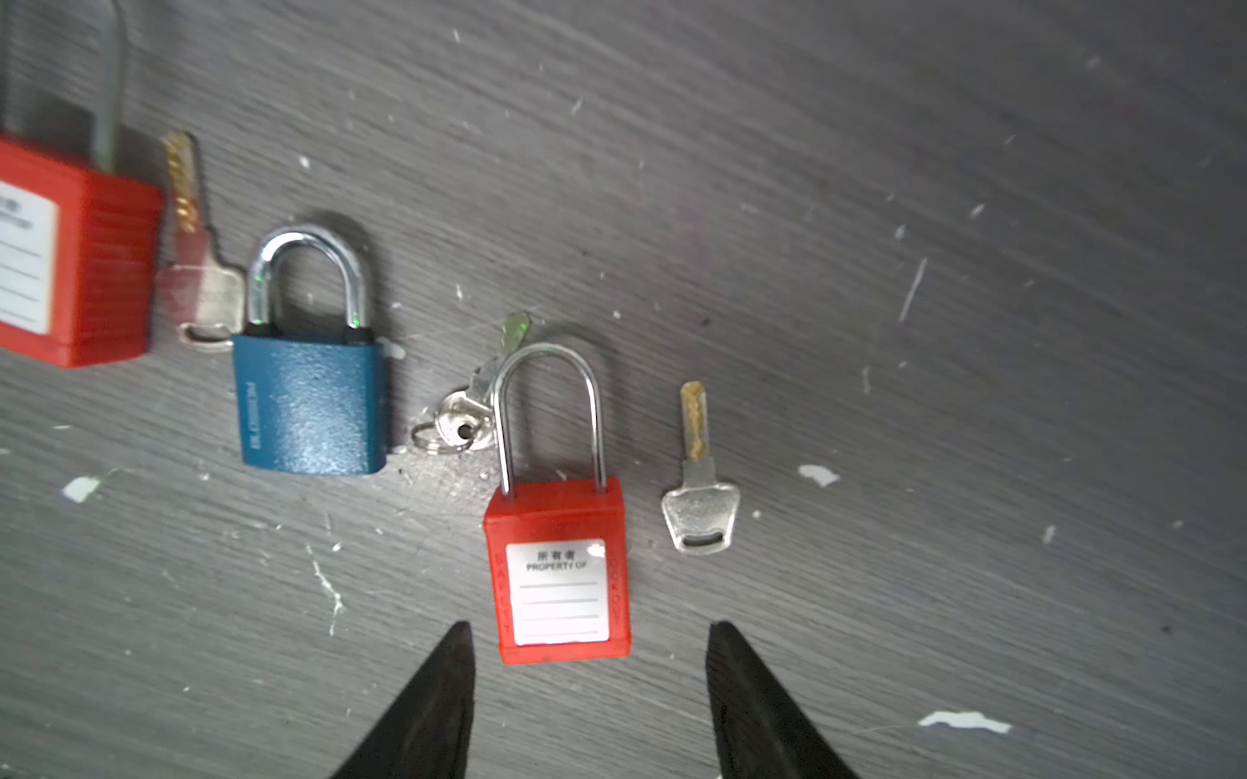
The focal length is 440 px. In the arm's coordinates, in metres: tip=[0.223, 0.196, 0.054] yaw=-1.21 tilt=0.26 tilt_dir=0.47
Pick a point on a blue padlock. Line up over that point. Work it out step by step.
Blue padlock: pixel (310, 404)
Where the gripper would land: (593, 569)
Error right in the image ≈ -0.075 m
Error up in the image ≈ 0.042 m
Image right, in the arm's axes = (cos(yaw), sin(yaw)) = (cos(-1.21), sin(-1.21)) = (0.353, -0.936)
Image up, in the arm's axes = (-sin(yaw), cos(yaw)) = (0.936, 0.353)
Move = error right × image right + error up × image up = -0.075 × (0.353, -0.936) + 0.042 × (0.936, 0.353) = (0.013, 0.085) m
Target = tip + move = (0.223, 0.196) + (0.013, 0.085) = (0.236, 0.281) m
Distance to move = √(0.013² + 0.085²) = 0.086 m
Lined up to begin with (within 0.02 m)? 0.086 ≥ 0.02, so no
